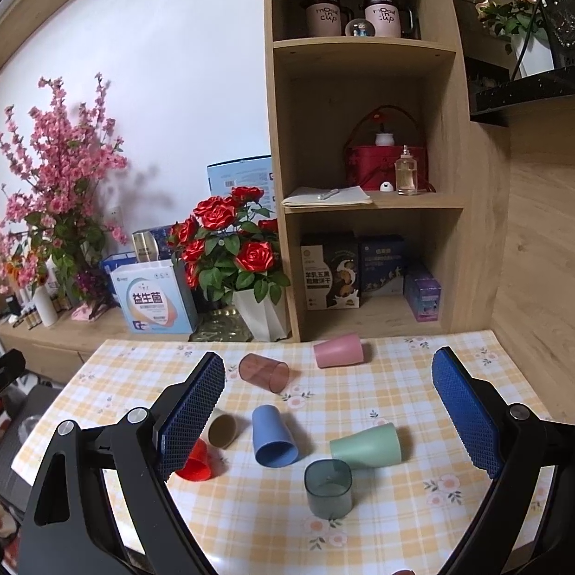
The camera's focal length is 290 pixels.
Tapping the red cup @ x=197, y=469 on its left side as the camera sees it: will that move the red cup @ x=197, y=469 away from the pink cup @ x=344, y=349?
No
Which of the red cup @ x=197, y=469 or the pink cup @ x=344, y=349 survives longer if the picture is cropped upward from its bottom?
The pink cup
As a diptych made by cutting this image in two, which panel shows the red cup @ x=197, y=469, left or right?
Left
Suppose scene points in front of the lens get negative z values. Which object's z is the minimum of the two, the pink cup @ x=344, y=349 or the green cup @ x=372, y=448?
The pink cup
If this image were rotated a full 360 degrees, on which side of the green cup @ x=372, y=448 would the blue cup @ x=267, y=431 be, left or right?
Left
